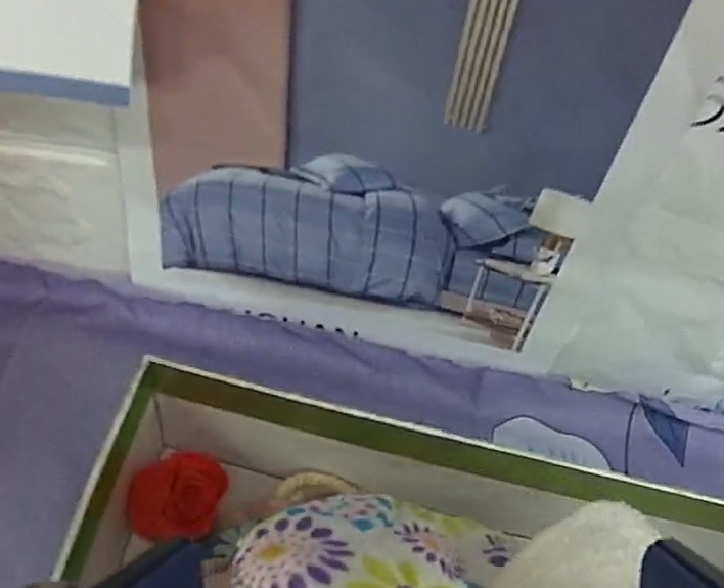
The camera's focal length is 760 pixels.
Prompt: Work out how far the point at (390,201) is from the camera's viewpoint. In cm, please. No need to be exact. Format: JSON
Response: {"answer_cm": 29}

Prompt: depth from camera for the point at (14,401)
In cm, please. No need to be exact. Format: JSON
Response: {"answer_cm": 31}

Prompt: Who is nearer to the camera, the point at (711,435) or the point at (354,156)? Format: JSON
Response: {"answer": "point at (354,156)"}

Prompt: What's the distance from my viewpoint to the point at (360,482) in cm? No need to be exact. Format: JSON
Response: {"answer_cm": 30}

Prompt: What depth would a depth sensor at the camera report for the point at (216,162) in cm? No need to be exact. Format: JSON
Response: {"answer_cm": 30}

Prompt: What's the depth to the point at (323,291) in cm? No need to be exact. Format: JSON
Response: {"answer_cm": 34}

